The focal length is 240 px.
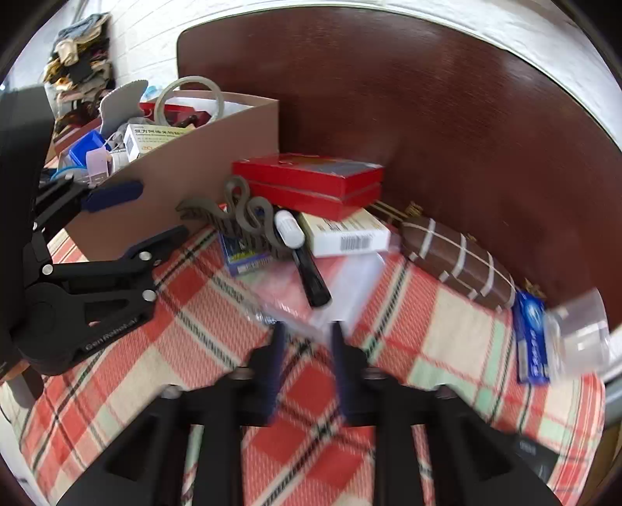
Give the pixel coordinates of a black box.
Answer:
[533,455]

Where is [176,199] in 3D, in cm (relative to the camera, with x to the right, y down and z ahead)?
(-12.0, -6.0, 18.6)

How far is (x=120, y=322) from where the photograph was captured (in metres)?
0.086

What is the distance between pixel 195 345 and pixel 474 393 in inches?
9.05

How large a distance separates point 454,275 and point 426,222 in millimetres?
59

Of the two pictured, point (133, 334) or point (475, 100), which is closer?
point (475, 100)

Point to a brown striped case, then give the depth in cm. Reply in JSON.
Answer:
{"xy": [459, 261], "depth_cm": 18.3}

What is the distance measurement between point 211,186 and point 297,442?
0.756 feet

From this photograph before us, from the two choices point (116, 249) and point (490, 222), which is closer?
point (116, 249)

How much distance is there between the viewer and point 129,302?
0.093 metres

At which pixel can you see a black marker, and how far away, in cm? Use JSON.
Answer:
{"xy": [307, 269], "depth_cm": 16.1}

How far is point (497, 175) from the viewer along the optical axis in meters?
0.153

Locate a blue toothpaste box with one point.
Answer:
(533,343)

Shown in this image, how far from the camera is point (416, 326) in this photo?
179 millimetres

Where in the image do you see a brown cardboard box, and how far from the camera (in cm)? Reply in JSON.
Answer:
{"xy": [194, 164], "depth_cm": 18.1}

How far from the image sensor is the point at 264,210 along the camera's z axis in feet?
0.622

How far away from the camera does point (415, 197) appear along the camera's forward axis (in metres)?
0.223

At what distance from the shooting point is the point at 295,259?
0.570 feet

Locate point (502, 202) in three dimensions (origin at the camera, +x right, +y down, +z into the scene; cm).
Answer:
(18.1, -5.9, 16.4)

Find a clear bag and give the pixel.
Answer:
(353, 284)

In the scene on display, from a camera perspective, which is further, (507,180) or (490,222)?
(490,222)

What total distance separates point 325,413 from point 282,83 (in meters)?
0.318

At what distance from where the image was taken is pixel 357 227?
17.4 cm
